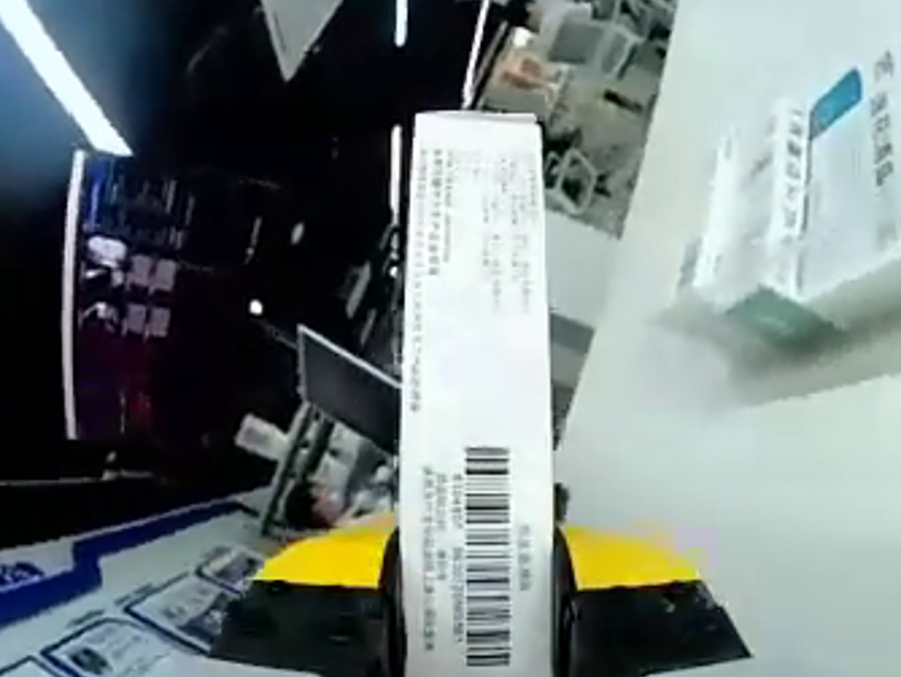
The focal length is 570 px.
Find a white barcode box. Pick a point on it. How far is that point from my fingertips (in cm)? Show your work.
Where the fingertips would meet: pixel (521, 508), depth ≈ 12.8 cm
White barcode box: pixel (478, 416), depth ≈ 10.7 cm
Ahead = object depth - fingertip depth = 10.7 - 12.8 = -2.1 cm
Right of the fingertips ≈ -1.0 cm
Down from the fingertips ≈ -2.8 cm
Distance = sqrt(ahead^2 + right^2 + down^2) = sqrt((-2.1)^2 + (-1.0)^2 + (-2.8)^2) = 3.6 cm
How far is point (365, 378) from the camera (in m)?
0.85
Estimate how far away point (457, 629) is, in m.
0.09
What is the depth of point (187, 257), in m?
0.84
